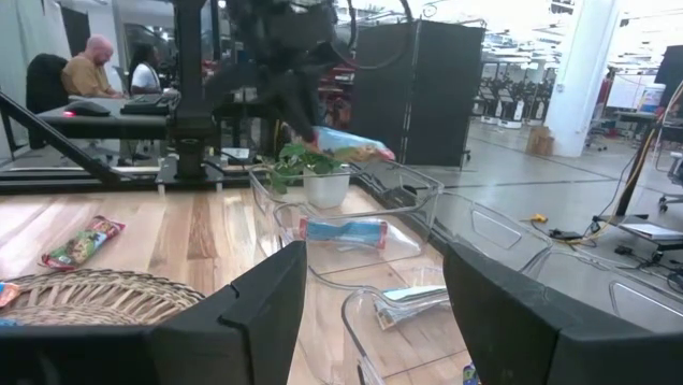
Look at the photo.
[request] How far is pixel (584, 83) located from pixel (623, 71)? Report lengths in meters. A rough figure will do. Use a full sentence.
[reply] The actual distance between pixel (584, 83) and pixel (623, 71) is close to 0.8 metres.
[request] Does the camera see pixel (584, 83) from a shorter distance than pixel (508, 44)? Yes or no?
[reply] yes
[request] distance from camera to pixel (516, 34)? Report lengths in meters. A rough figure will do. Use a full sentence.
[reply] The distance from the camera to pixel (516, 34) is 4.5 metres.
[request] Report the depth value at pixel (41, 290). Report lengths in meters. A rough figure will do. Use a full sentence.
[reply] The distance between the lens and pixel (41, 290) is 0.4 metres.
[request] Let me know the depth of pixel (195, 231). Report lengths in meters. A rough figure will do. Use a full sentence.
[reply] From where the picture was taken, pixel (195, 231) is about 0.5 metres away.
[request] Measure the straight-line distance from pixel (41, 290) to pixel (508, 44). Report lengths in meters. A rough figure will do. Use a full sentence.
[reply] Between pixel (41, 290) and pixel (508, 44), the distance is 5.3 metres.
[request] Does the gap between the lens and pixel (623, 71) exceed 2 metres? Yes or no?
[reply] yes
